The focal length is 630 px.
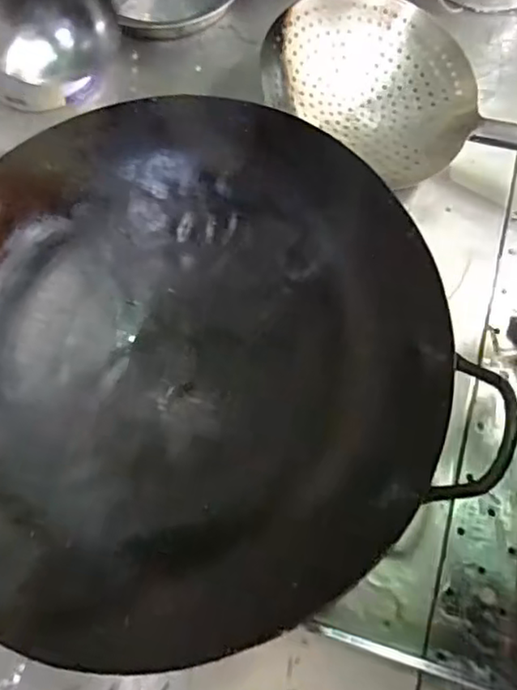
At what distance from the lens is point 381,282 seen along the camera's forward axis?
532 millimetres

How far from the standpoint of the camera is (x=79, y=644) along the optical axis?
0.46 metres

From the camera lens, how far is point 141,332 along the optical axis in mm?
625

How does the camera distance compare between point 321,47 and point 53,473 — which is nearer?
point 53,473

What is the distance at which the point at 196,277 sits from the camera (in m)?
0.63

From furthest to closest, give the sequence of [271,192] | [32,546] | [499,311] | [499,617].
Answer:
1. [499,311]
2. [499,617]
3. [271,192]
4. [32,546]

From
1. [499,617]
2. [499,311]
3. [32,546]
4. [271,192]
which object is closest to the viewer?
[32,546]

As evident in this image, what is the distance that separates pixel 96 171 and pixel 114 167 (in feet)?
0.06

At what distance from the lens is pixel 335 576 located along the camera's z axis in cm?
45.4

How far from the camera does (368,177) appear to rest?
20.85 inches

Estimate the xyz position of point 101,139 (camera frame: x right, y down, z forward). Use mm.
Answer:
(-150, -197, 567)

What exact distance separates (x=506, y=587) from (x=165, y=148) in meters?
0.52

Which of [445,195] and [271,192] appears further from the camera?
[445,195]

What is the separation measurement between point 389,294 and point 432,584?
0.28m

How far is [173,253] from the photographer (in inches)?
24.48

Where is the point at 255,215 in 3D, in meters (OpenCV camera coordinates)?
(-0.003, -0.127, 0.591)

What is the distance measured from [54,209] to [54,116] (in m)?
0.26

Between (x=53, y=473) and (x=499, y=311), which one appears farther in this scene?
(x=499, y=311)

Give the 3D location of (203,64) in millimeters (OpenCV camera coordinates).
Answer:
(-74, -381, 794)

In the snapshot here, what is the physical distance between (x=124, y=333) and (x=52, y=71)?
28.3 cm

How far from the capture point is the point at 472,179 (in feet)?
2.48

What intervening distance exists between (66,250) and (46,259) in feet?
0.07

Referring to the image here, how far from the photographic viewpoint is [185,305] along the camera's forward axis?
62.9cm
